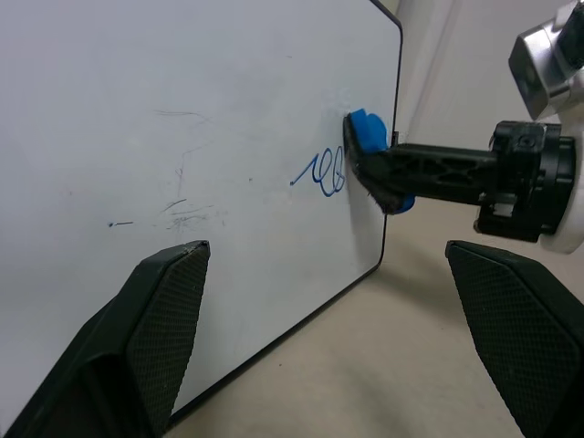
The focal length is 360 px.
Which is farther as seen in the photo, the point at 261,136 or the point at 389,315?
the point at 389,315

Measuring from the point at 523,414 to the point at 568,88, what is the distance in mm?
171

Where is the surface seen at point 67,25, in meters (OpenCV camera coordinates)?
(-0.059, -0.051, 0.093)

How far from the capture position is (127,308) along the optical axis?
0.214 ft

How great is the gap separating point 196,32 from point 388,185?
133mm

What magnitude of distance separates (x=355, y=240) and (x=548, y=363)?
8.09 inches

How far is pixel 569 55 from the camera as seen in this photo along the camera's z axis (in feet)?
0.551

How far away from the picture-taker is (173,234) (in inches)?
5.27

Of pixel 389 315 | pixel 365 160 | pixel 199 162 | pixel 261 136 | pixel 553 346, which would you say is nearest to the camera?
pixel 553 346

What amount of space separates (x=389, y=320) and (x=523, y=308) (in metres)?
0.193

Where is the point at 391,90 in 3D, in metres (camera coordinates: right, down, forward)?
(0.075, -0.098, 0.271)

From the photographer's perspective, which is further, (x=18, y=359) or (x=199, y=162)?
(x=199, y=162)

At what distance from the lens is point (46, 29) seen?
0.294 feet

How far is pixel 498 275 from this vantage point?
79mm

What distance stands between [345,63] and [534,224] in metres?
0.135

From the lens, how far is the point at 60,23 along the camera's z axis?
9.1cm

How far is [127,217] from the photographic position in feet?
0.384

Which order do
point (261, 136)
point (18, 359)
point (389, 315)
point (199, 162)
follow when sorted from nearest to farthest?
point (18, 359) < point (199, 162) < point (261, 136) < point (389, 315)

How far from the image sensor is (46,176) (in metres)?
0.095

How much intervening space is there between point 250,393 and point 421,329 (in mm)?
135

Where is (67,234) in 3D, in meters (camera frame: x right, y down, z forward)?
(-0.064, 0.004, 0.102)

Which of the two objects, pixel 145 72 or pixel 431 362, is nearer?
pixel 145 72

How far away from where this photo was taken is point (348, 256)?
265 millimetres
